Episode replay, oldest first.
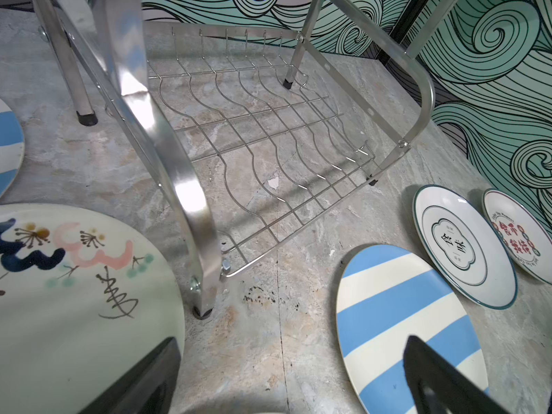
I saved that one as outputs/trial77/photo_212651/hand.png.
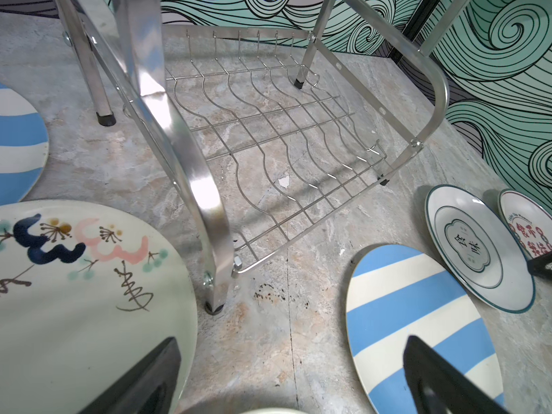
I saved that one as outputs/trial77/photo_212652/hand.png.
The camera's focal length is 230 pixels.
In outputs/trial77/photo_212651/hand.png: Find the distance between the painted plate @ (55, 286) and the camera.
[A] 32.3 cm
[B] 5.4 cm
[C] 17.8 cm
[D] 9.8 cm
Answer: [C] 17.8 cm
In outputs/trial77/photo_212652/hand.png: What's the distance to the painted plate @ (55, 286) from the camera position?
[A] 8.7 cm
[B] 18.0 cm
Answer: [B] 18.0 cm
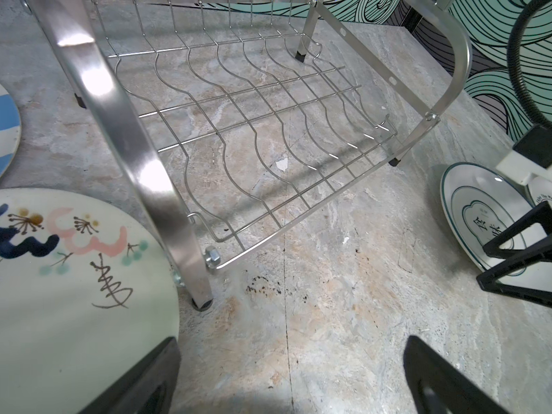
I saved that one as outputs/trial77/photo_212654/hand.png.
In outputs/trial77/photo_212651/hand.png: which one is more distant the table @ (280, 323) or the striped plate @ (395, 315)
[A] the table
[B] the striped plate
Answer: [B] the striped plate
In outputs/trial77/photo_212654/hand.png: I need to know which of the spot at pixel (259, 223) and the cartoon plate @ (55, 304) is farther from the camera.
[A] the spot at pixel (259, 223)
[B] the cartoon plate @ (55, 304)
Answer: [A] the spot at pixel (259, 223)
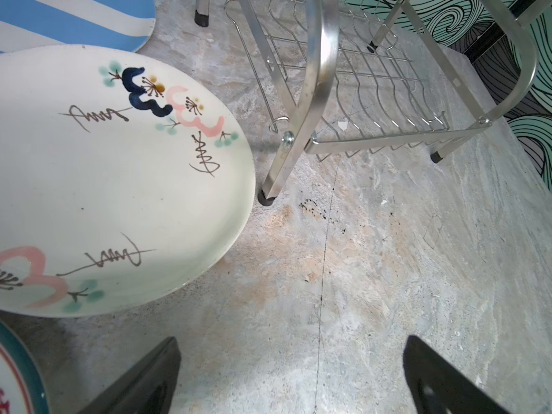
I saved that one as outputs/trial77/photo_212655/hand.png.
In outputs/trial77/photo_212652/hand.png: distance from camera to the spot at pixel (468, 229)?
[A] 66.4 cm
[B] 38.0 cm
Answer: [B] 38.0 cm
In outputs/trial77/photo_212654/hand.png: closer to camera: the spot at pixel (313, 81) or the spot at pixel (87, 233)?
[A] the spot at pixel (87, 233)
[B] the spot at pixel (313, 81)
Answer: [A] the spot at pixel (87, 233)
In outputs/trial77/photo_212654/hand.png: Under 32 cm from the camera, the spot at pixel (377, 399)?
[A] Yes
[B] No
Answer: [A] Yes
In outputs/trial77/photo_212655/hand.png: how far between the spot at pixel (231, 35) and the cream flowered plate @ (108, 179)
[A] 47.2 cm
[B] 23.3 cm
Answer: [B] 23.3 cm
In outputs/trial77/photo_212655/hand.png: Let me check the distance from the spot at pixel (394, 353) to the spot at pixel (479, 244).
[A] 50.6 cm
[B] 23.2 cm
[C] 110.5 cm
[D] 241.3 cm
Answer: [B] 23.2 cm
